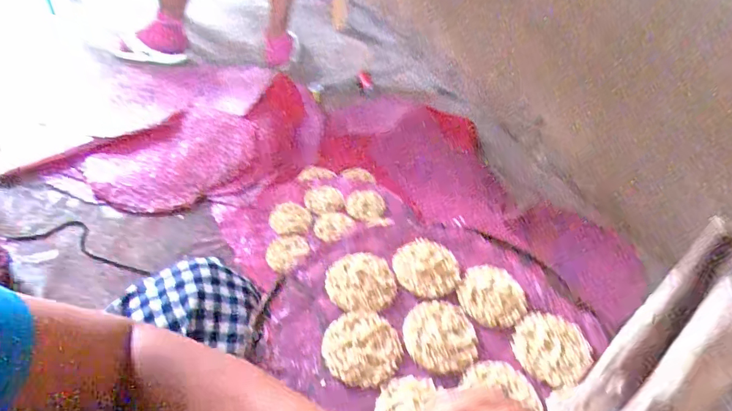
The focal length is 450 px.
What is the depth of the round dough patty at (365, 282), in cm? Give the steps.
Edge pixels: (324, 284), (397, 284)
True span ≈ 8.3 cm
Span in pixels = 397 - 324 = 73 px
Depth = focal length * true span / span in pixels = 450 * 8.3 / 73 = 51.2 cm
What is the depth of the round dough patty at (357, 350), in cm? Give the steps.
Edge pixels: (320, 350), (403, 350)
True span ≈ 8.4 cm
Span in pixels = 403 - 320 = 83 px
Depth = focal length * true span / span in pixels = 450 * 8.4 / 83 = 45.5 cm
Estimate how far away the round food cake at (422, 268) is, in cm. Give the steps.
Edge pixels: (392, 268), (460, 268)
True span ≈ 8.1 cm
Span in pixels = 460 - 392 = 68 px
Depth = focal length * true span / span in pixels = 450 * 8.1 / 68 = 53.6 cm
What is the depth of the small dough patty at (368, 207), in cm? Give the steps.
Edge pixels: (345, 205), (386, 205)
True span ≈ 8.3 cm
Span in pixels = 386 - 345 = 41 px
Depth = focal length * true span / span in pixels = 450 * 8.3 / 41 = 91.1 cm
